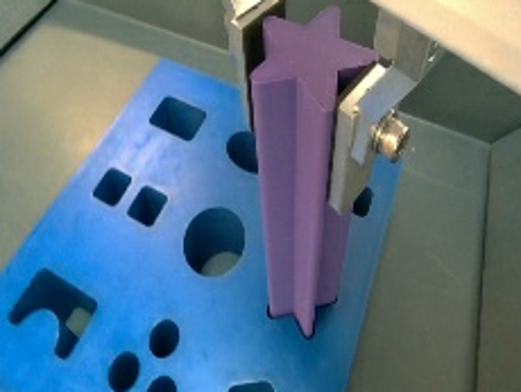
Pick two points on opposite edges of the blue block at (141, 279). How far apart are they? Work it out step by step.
Real size ≈ 23.7 cm
Opposite edges: (20, 247), (357, 337)
Size in pixels = √((357 - 20)² + (337 - 247)²) = 349 px
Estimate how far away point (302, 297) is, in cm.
19.4
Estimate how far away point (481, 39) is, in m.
0.068
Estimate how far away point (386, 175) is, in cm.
28.0
